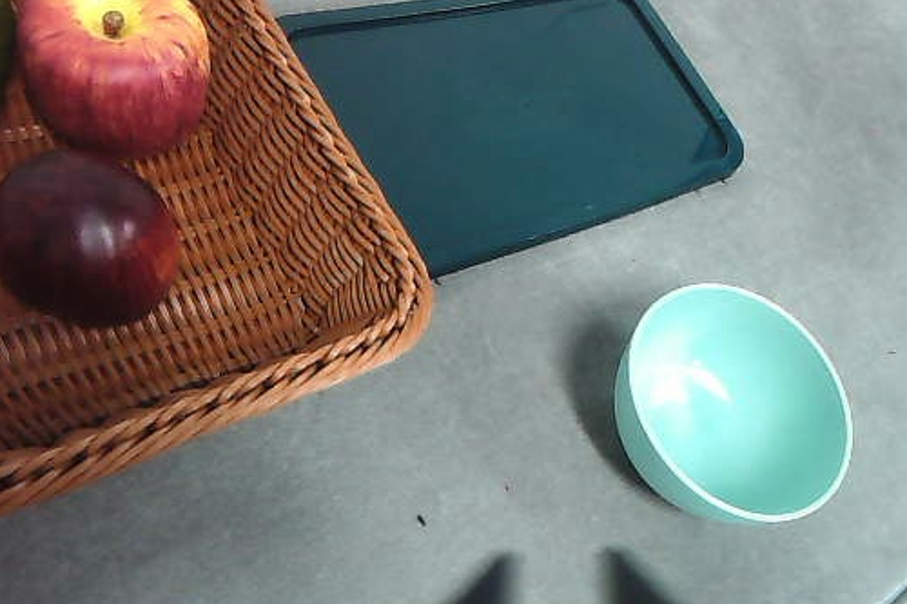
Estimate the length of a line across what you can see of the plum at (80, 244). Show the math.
Physical size ≈ 6.0 cm
Endpoints: (52, 316), (113, 163)
Apparent size = √((113 − 52)² + (316 − 163)²) = 165 px
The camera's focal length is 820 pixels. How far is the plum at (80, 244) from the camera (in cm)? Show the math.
Depth = focal length × physical size / apparent size = 820 × 6.0 / 165 = 29.8 cm
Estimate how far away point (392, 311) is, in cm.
32.5
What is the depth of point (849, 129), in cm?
60.2
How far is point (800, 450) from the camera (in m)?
0.417
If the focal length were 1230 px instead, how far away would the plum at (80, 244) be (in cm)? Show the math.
Depth = focal length × physical size / apparent size = 1230 × 6.0 / 165 = 44.7 cm
